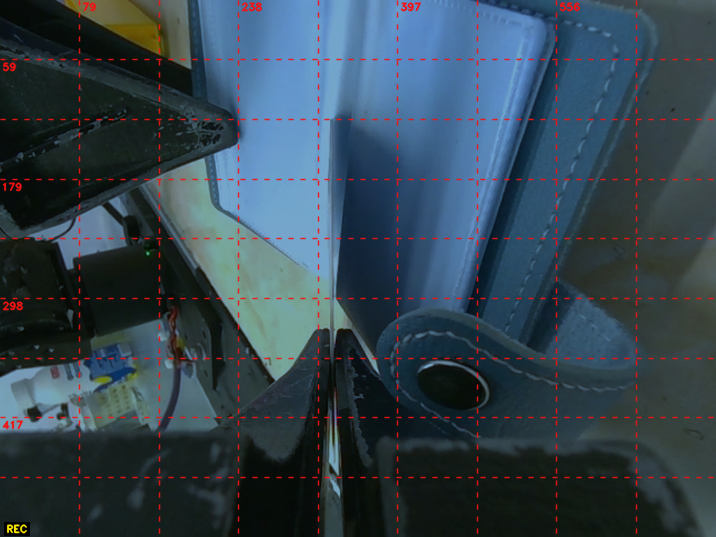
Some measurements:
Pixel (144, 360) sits 65 cm from the camera.
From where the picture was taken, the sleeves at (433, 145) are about 9 cm away.
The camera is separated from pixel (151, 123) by 16 cm.
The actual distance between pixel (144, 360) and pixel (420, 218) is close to 64 cm.
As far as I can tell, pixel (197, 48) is 16 cm from the camera.
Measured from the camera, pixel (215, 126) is 17 cm away.
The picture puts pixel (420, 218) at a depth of 10 cm.
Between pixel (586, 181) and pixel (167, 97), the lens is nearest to pixel (586, 181).
